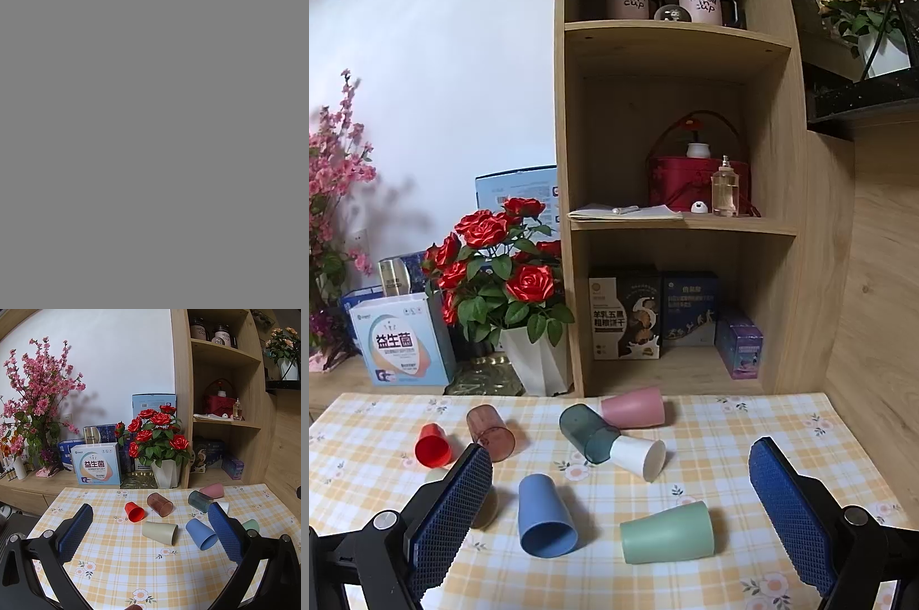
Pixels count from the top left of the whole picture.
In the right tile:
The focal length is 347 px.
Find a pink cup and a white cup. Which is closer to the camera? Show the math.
Pink cup: at (635, 407), depth: about 60.0 cm
White cup: at (639, 457), depth: about 48.7 cm
Compare the depths: 48.7 < 60.0
Closer to the camera: white cup
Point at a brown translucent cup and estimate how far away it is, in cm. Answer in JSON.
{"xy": [490, 433], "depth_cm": 53.2}
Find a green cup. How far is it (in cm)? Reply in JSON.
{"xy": [668, 533], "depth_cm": 36.0}
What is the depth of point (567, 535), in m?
0.405
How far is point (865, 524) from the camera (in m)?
0.061
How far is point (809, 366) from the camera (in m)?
0.676
